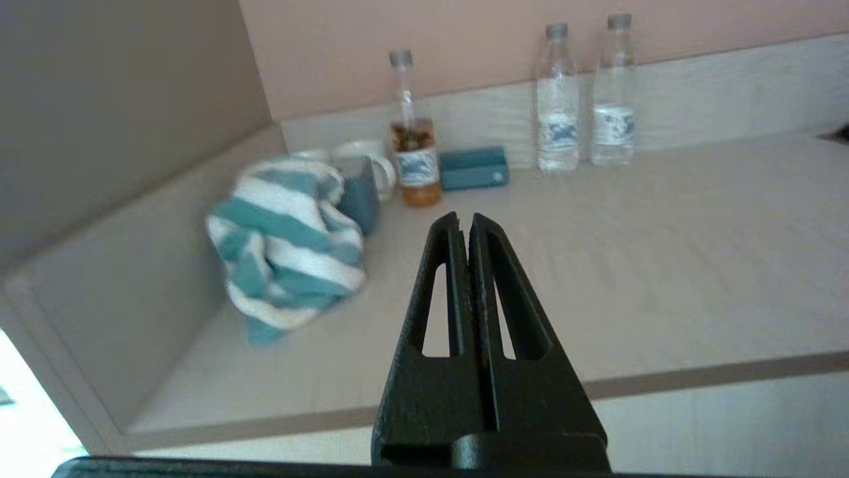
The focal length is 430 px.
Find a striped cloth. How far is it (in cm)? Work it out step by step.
Location: (287, 241)
Endpoints: (224, 265), (352, 220)
Span in the image = sqrt((352 - 224)^2 + (265 - 220)^2) = 136 px
True span ≈ 14.8 cm
Distance from the camera = focal length * true span / span in the image = 430 * 14.8 / 136 = 46.8 cm
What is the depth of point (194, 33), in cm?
53.0
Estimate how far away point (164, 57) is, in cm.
46.9
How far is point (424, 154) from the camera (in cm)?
63.7
